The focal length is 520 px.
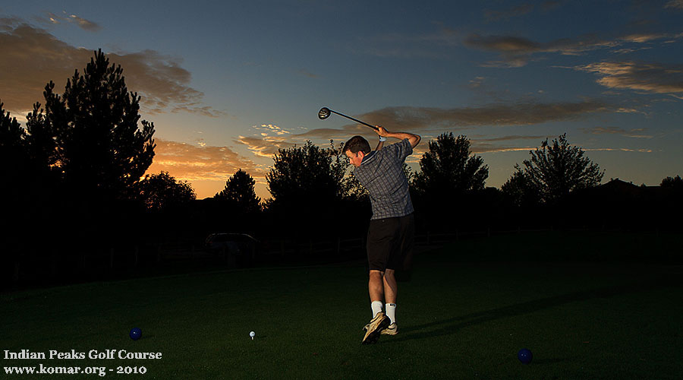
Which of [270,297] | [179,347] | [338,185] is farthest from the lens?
[338,185]

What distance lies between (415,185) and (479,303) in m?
56.4

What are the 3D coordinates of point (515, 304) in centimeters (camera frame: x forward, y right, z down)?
(812, 274, 179)

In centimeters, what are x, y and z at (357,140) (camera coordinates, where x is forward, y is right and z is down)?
(646, 19, -62)

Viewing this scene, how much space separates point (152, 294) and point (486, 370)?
7.80 metres

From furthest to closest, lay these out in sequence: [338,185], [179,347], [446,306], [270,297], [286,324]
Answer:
[338,185]
[270,297]
[446,306]
[286,324]
[179,347]

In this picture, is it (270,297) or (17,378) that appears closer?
(17,378)

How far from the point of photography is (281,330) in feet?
20.0

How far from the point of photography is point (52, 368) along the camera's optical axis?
14.9 feet

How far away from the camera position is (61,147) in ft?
85.1

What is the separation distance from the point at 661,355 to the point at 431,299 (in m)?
4.29

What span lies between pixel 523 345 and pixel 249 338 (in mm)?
2863

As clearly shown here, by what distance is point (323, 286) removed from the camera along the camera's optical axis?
11.1 meters

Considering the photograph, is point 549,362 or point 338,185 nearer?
point 549,362

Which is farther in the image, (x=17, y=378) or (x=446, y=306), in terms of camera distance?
(x=446, y=306)

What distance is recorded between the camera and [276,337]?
5.69 meters

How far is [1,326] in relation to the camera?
22.8ft

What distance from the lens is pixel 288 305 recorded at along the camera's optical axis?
8.21m

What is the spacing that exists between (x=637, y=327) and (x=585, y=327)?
624 mm

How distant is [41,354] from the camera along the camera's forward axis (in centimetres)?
509

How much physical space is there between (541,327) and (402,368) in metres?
2.57

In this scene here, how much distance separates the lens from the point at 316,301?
8680 millimetres

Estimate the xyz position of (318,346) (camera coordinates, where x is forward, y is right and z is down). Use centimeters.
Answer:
(518, -23, 156)
